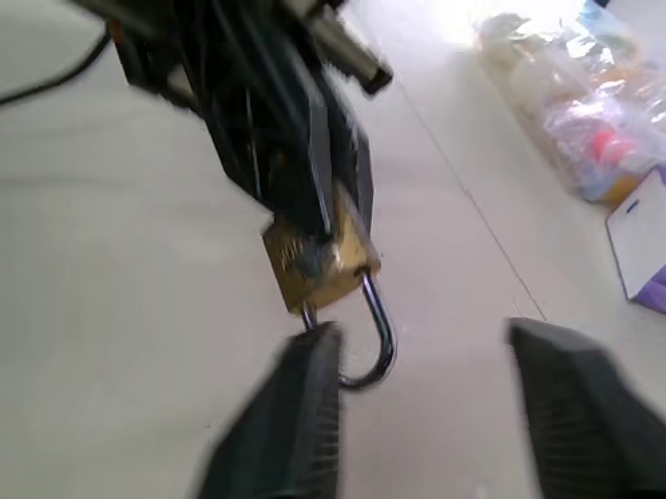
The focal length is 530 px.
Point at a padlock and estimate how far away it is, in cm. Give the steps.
Pixel: (317, 270)
Opposite edges: (294, 313), (374, 276)
Apparent span = √((374 − 294)² + (313 − 276)²) = 88 px
Physical span ≈ 2.1 cm
Distance from the camera = focal length × physical span ÷ apparent span = 530 × 2.1 ÷ 88 = 12.6 cm
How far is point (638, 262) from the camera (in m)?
0.363
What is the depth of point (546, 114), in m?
0.447
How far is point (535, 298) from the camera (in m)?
0.336
